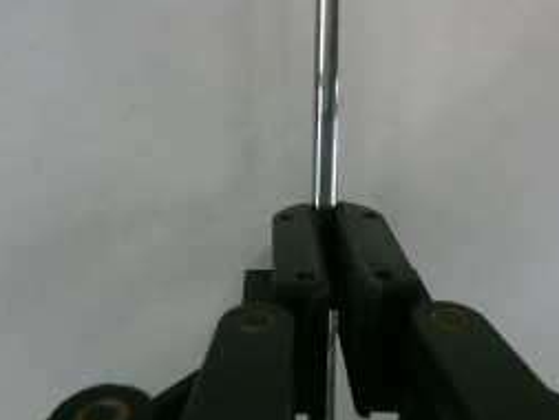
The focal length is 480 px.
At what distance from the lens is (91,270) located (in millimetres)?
124

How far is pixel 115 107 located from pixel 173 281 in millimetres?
47

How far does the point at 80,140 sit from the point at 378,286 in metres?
0.085

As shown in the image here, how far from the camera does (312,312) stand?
7.6cm

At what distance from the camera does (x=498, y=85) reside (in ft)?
0.420

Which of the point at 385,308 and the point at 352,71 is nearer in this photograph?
the point at 385,308

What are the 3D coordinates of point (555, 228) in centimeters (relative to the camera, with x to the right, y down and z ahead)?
(7.8, 0.5, 13.4)

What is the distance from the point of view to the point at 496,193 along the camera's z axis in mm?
131

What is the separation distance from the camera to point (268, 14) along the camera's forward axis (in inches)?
4.78

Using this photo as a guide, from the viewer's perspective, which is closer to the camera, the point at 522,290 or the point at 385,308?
the point at 385,308

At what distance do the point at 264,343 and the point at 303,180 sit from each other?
0.064 m

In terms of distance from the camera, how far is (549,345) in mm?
138

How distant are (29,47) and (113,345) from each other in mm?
78

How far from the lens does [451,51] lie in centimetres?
12.6

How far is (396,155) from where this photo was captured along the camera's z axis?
0.128 metres

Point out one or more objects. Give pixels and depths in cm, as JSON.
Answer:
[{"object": "thin metal rod", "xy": [325, 78], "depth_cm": 12.4}]

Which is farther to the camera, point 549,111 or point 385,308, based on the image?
point 549,111

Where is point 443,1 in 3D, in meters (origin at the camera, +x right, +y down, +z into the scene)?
(0.043, -0.055, 0.124)
